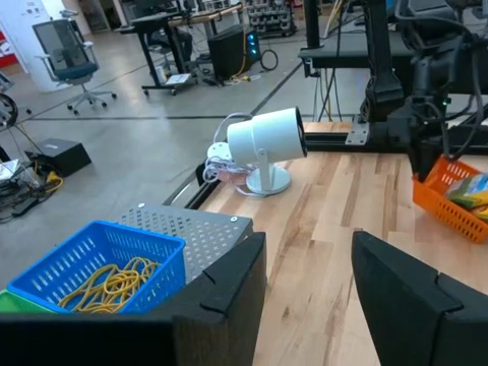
Find the offset of the green tray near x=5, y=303 from the fingertip point, expressed in the gripper frame.
Answer: left 0.293m, down 0.172m and forward 0.176m
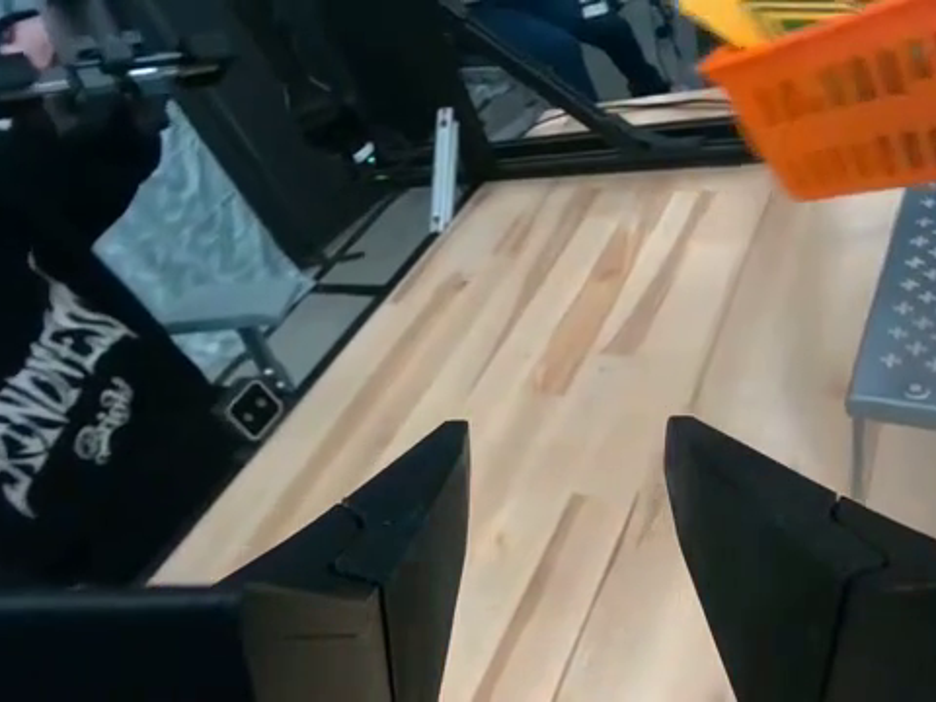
Find the offset of the orange tray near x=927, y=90 from the fingertip point, expressed in the gripper frame.
Answer: right 0.098m, up 0.061m and forward 0.087m
